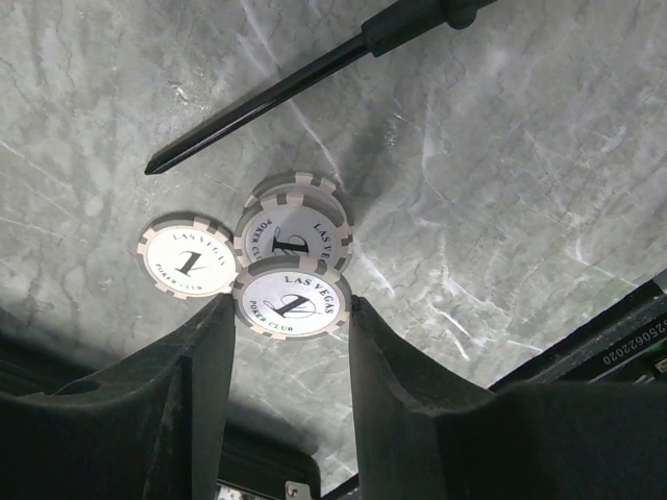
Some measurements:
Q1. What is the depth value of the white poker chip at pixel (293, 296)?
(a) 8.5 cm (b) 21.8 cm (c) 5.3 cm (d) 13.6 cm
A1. d

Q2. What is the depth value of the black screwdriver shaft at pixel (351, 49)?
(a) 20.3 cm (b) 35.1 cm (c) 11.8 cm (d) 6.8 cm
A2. c

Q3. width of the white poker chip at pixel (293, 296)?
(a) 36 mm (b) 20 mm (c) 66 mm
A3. a

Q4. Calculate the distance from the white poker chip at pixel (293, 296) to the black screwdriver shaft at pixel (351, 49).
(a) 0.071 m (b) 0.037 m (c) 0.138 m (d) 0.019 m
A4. a

